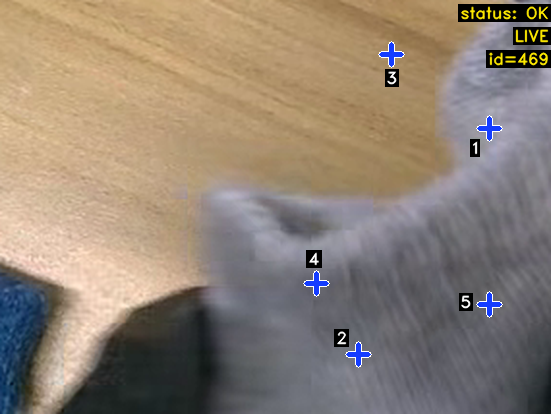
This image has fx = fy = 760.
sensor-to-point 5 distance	9cm
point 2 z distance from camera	9cm
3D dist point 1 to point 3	2cm
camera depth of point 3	11cm
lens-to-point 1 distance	10cm
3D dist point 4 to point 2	1cm
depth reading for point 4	9cm
